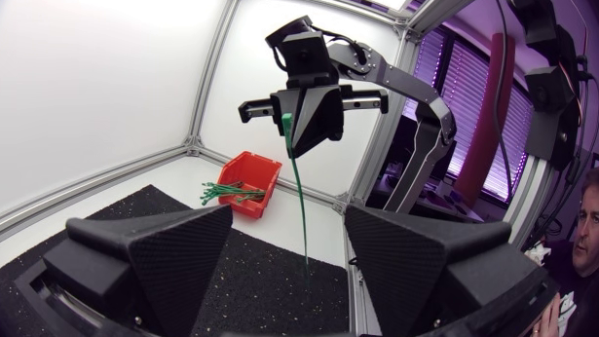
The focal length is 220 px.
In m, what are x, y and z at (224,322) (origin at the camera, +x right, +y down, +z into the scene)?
(-0.116, 0.254, 0.280)

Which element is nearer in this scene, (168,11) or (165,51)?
(168,11)

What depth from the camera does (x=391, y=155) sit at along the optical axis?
1.625 meters

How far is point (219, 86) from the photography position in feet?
2.693

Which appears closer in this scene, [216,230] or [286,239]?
[216,230]

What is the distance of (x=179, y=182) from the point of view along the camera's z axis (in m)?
0.639

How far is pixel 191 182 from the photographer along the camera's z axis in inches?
26.40

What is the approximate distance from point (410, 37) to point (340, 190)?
0.660m

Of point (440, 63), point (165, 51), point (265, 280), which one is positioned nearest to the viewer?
point (265, 280)

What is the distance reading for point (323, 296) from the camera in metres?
0.408

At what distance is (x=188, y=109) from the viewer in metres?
0.797

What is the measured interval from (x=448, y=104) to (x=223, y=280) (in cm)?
280.3

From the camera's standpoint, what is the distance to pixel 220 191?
53.3 centimetres

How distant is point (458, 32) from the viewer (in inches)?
65.92

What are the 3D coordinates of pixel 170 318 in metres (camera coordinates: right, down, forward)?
(-0.040, 0.049, 0.050)

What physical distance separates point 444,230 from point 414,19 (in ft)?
2.549

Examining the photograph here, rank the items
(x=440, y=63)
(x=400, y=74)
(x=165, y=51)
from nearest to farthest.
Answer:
(x=400, y=74)
(x=165, y=51)
(x=440, y=63)

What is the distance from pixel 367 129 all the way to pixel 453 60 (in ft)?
7.546

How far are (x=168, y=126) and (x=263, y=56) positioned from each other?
45.3 centimetres

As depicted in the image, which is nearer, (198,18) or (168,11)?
(168,11)

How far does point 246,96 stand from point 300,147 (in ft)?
2.406

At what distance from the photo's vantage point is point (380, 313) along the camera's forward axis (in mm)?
75

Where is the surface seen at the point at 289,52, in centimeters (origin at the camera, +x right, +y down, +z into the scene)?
(-0.9, -12.1, 20.7)
